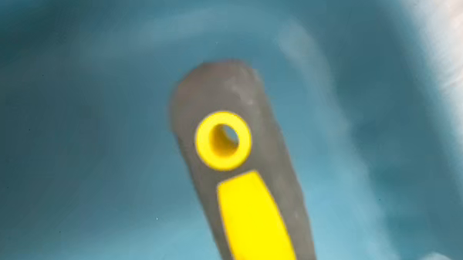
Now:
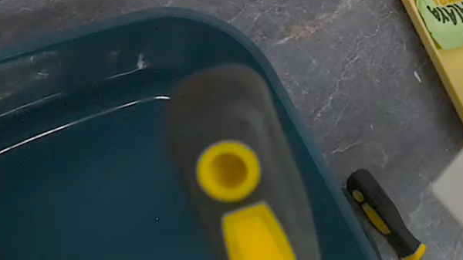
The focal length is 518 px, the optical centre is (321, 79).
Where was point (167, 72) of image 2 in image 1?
out of view
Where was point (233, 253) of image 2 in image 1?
moved
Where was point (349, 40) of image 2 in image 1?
out of view
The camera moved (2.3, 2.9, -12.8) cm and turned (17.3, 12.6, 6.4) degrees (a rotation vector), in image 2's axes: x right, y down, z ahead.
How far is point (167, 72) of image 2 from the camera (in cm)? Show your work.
In image 1: out of view, so can't triangulate
Depth ≈ 28.0 cm
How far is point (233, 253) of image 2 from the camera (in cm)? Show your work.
In image 1: it moved, so can't triangulate
Depth ≈ 7.9 cm
